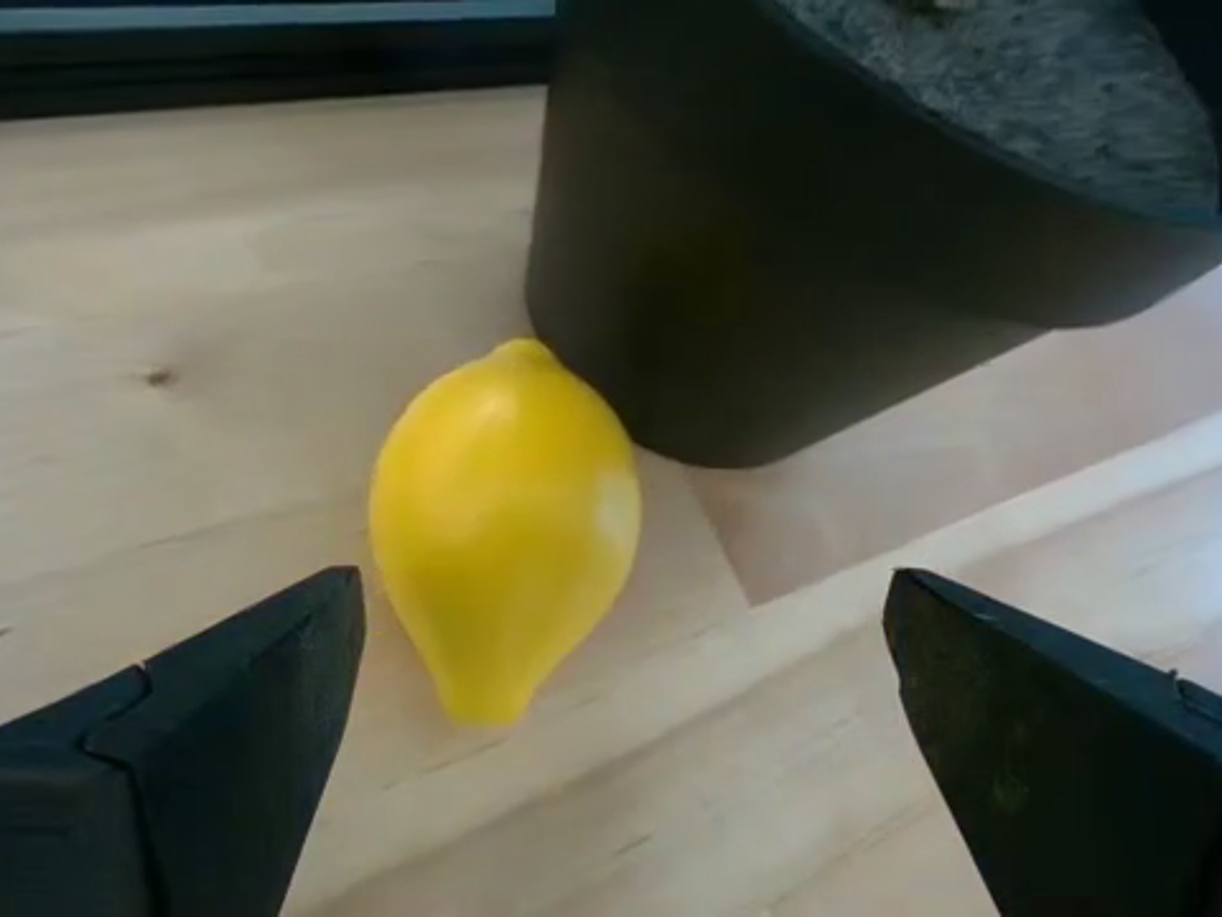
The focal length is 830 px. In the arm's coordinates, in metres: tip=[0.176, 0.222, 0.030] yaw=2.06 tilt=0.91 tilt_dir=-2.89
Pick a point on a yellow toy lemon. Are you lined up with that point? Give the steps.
Yellow toy lemon: pixel (505, 480)
Spot straight below the gripper: (557, 673)
Gap right in the image ≈ -0.014 m
Gap up in the image ≈ 0.025 m
Image right, in the arm's axes = (cos(yaw), sin(yaw)) = (cos(2.06), sin(2.06)) = (-0.470, 0.883)
Image up, in the arm's axes = (-sin(yaw), cos(yaw)) = (-0.883, -0.470)
Move = gap right · image right + gap up · image up = -0.014 · (-0.470, 0.883) + 0.025 · (-0.883, -0.470) = (-0.015, -0.024) m
New position = tip + move = (0.176, 0.222) + (-0.015, -0.024) = (0.161, 0.198) m
Length of the move = √((-0.015)² + (-0.024)²) = 0.028 m
Lined up (within 0.02 m)? 0.028 ≥ 0.02, so no
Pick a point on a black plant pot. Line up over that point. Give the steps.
Black plant pot: pixel (800, 250)
Spot straight below the gripper: (557, 673)
Gap right in the image ≈ 0.015 m
Gap up in the image ≈ 0.042 m
Image right, in the arm's axes = (cos(yaw), sin(yaw)) = (cos(2.06), sin(2.06)) = (-0.470, 0.883)
Image up, in the arm's axes = (-sin(yaw), cos(yaw)) = (-0.883, -0.470)
Move = gap right · image right + gap up · image up = 0.015 · (-0.470, 0.883) + 0.042 · (-0.883, -0.470) = (-0.044, -0.006) m
New position = tip + move = (0.176, 0.222) + (-0.044, -0.006) = (0.132, 0.216) m
Length of the move = √((-0.044)² + (-0.006)²) = 0.044 m
Already lined up (within 0.02 m)? 0.044 ≥ 0.02, so no
